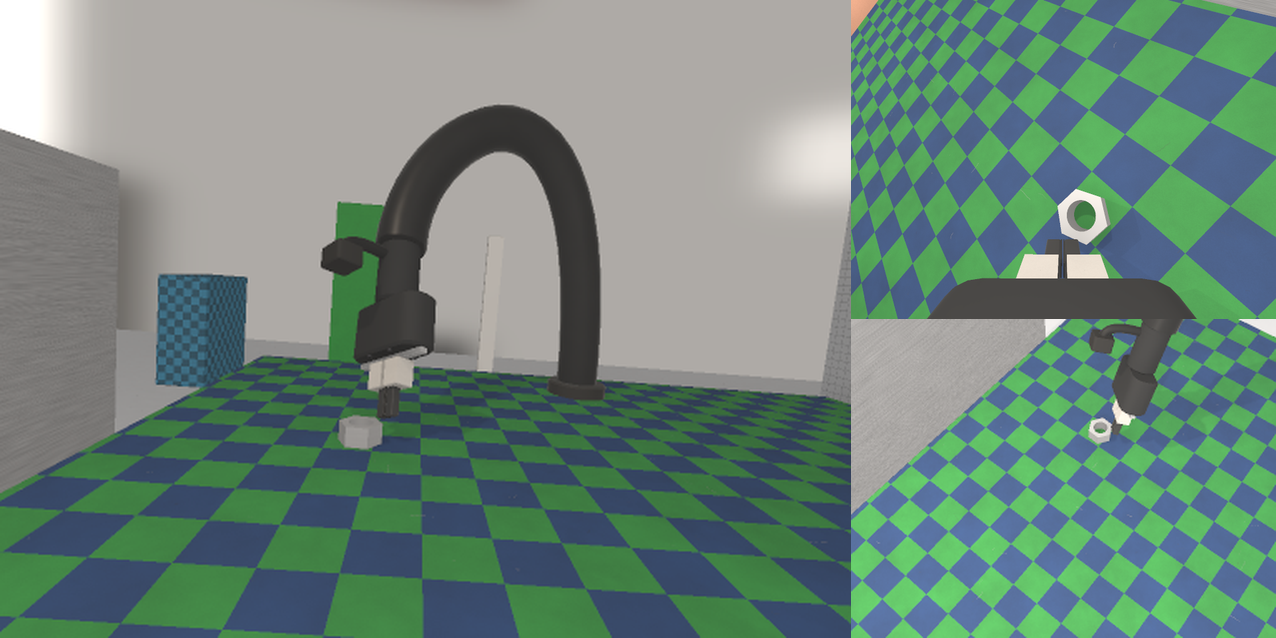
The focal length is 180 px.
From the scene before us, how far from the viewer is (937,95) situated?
0.305 metres

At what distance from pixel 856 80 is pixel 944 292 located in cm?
57.1

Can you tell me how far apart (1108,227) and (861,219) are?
39.5 cm

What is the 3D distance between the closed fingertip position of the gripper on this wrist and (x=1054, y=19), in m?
0.282

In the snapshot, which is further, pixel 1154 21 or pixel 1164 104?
pixel 1154 21

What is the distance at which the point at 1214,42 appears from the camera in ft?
0.539

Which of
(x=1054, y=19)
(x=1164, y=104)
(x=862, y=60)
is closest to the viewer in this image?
(x=1164, y=104)

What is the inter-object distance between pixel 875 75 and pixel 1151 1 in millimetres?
571

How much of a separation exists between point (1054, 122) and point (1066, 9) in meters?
0.165

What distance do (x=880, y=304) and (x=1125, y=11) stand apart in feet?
1.545

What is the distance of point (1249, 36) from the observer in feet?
0.510

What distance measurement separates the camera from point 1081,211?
0.557 feet

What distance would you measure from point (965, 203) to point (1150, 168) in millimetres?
212

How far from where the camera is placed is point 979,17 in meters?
0.318

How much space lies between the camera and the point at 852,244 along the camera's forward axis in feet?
0.939

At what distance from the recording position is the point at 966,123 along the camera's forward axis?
10.22 inches

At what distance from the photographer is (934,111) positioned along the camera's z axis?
29.7 centimetres

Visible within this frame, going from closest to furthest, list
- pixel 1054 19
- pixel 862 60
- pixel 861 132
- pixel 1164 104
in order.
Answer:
pixel 1164 104 → pixel 1054 19 → pixel 861 132 → pixel 862 60

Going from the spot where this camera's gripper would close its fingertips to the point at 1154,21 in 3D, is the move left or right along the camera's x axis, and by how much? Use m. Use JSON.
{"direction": "right", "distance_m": 0.097}

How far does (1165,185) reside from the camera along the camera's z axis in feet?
0.493

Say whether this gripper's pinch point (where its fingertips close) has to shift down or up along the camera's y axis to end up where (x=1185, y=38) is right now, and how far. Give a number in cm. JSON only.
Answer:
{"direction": "up", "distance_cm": 18.4}

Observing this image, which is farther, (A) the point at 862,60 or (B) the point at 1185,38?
(A) the point at 862,60

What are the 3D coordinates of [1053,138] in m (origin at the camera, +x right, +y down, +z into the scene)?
(-0.011, -0.023, 0.201)

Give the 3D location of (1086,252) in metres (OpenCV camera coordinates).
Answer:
(0.021, 0.081, 0.159)

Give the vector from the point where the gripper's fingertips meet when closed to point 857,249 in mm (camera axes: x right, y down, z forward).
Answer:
(-315, 70, 136)

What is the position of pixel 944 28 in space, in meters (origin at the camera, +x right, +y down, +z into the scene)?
(-0.231, -0.256, 0.354)

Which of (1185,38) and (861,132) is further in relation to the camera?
(861,132)
